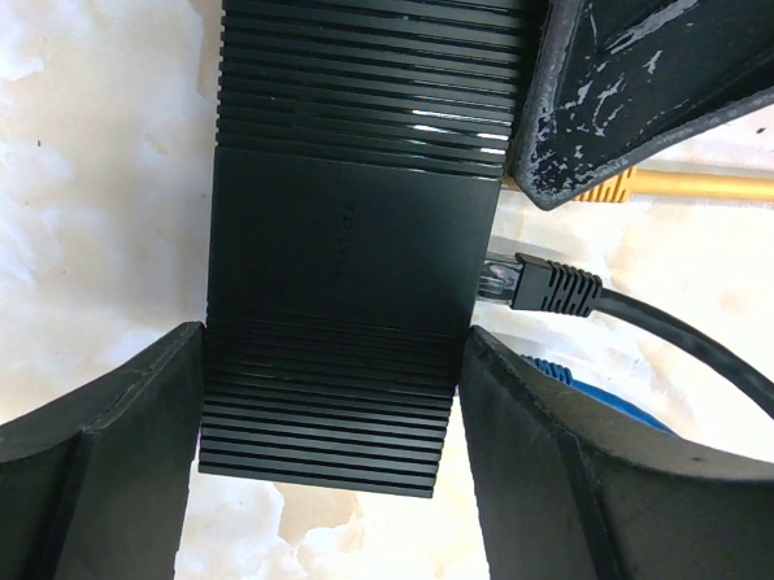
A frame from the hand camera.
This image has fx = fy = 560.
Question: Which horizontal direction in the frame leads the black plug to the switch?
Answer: left

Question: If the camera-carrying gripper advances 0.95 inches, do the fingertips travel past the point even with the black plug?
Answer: yes

